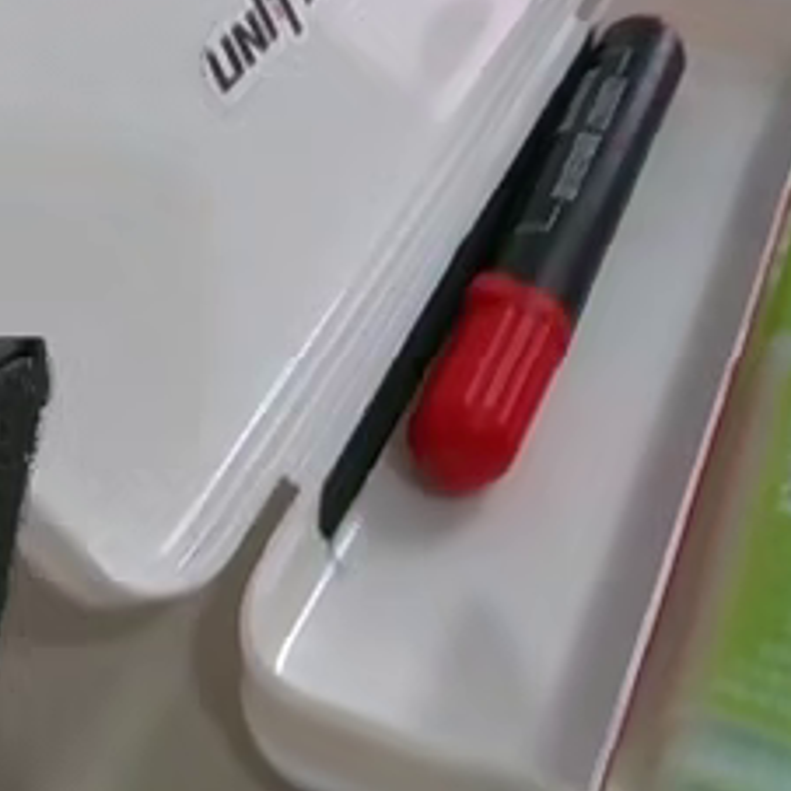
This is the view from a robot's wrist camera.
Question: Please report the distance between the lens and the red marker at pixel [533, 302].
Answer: 0.217 meters

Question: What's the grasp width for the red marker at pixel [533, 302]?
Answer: 0.016 meters

